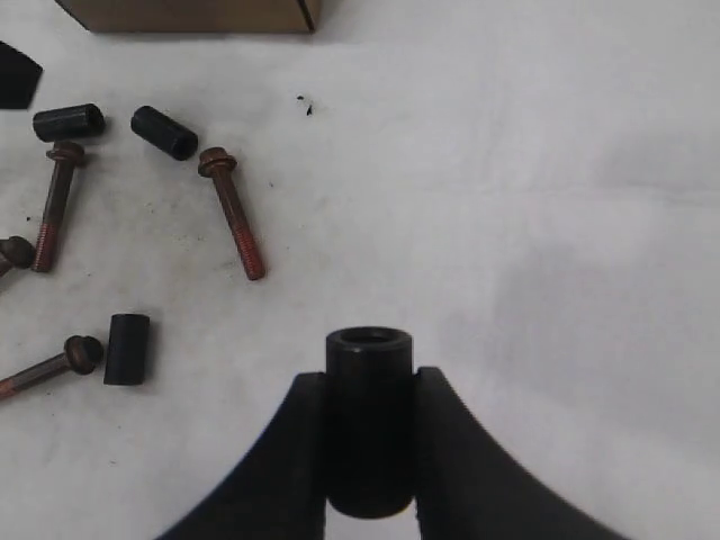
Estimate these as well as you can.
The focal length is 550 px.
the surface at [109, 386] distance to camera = 283 mm
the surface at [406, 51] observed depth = 304 mm
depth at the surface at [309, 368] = 265 mm
